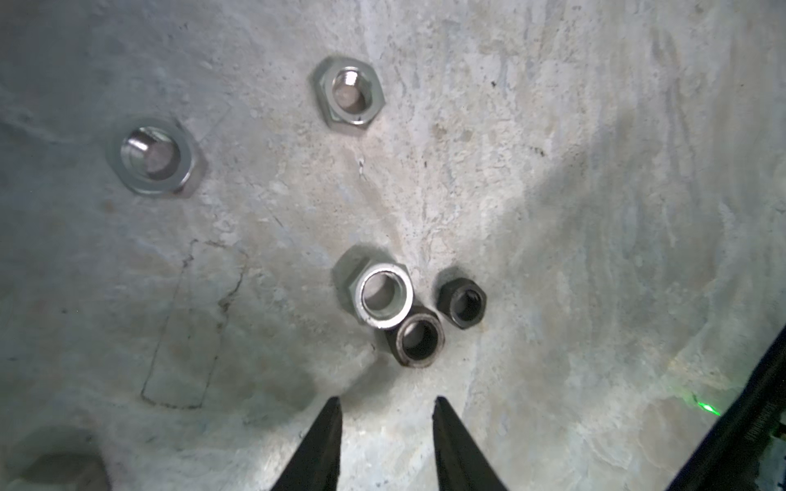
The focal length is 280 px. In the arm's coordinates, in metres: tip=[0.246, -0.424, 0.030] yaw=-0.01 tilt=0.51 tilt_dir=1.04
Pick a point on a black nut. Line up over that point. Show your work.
Black nut: at (418, 338)
Spot straight below the gripper: (371, 381)
Gap right in the picture ~ 0.020 m
Gap up in the picture ~ 0.016 m
Picture right, in the arm's axes = (cos(yaw), sin(yaw)) = (cos(-0.01), sin(-0.01)) = (1.000, -0.010)
Picture up, in the arm's axes = (-sin(yaw), cos(yaw)) = (0.010, 1.000)
Move = gap right * picture right + gap up * picture up = 0.020 * (1.000, -0.010) + 0.016 * (0.010, 1.000) = (0.020, 0.016) m
Target = tip + move = (0.246, -0.424) + (0.020, 0.016) = (0.266, -0.408) m
Length of the move = sqrt(0.020**2 + 0.016**2) = 0.026 m
Lined up before moving (within 0.02 m)? 0.026 >= 0.02, so no
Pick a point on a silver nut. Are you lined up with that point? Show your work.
Silver nut: at (385, 296)
Spot straight below the gripper: (371, 381)
Gap right in the picture ~ 0.006 m
Gap up in the picture ~ 0.032 m
Picture right, in the arm's axes = (cos(yaw), sin(yaw)) = (cos(-0.01), sin(-0.01)) = (1.000, -0.010)
Picture up, in the arm's axes = (-sin(yaw), cos(yaw)) = (0.010, 1.000)
Move = gap right * picture right + gap up * picture up = 0.006 * (1.000, -0.010) + 0.032 * (0.010, 1.000) = (0.006, 0.032) m
Target = tip + move = (0.246, -0.424) + (0.006, 0.032) = (0.252, -0.392) m
Length of the move = sqrt(0.006**2 + 0.032**2) = 0.033 m
Lined up (within 0.02 m)? 0.033 >= 0.02, so no
